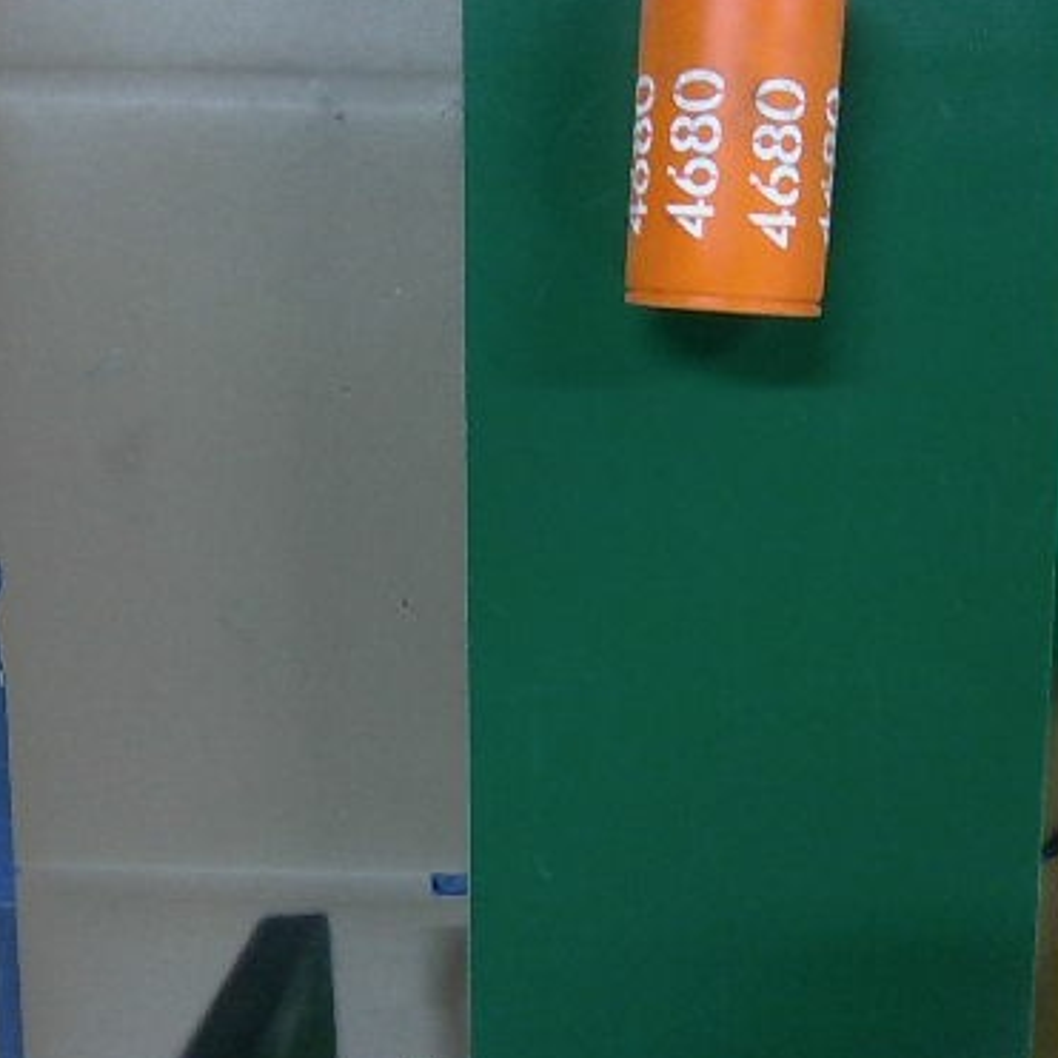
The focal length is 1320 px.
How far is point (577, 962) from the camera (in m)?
0.343
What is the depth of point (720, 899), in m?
0.341
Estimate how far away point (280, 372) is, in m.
0.396
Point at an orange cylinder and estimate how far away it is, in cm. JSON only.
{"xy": [734, 121], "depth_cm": 28.9}
